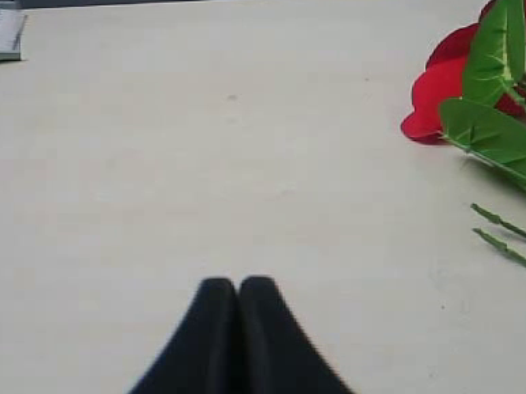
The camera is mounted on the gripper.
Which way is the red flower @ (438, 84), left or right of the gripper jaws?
right

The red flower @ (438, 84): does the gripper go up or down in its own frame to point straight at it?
down

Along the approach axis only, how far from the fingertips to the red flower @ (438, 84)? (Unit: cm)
32.6 cm

